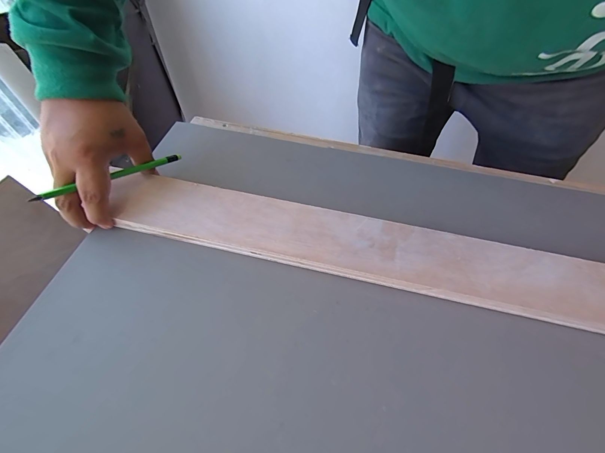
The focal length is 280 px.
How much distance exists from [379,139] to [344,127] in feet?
1.107

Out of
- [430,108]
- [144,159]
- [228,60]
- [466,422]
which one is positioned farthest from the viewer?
[228,60]

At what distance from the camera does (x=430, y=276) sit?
279 millimetres

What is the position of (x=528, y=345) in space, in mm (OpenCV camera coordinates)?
(451, 238, 564)

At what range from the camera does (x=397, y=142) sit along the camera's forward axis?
535mm

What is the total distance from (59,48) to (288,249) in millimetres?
275

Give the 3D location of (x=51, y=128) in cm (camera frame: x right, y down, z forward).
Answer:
(-23.9, -9.4, 27.0)

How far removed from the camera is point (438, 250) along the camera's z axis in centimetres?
29.6

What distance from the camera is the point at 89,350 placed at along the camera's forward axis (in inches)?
14.86

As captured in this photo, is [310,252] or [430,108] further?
[430,108]

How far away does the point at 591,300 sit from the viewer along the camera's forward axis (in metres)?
0.270

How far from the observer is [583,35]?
21.3cm

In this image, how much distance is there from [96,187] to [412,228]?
1.082 feet

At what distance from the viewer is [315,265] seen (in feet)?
0.950

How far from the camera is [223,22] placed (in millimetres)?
779

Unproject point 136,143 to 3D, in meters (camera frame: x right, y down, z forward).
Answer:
(-0.185, -0.093, 0.316)

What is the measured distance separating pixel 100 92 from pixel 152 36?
62.8cm

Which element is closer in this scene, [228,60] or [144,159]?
[144,159]

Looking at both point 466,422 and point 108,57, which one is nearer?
point 108,57

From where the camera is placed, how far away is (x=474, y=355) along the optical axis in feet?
1.962

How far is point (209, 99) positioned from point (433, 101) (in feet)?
2.475

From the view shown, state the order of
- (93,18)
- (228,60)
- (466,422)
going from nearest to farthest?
(93,18)
(466,422)
(228,60)

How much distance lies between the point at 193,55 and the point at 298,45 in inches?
13.19
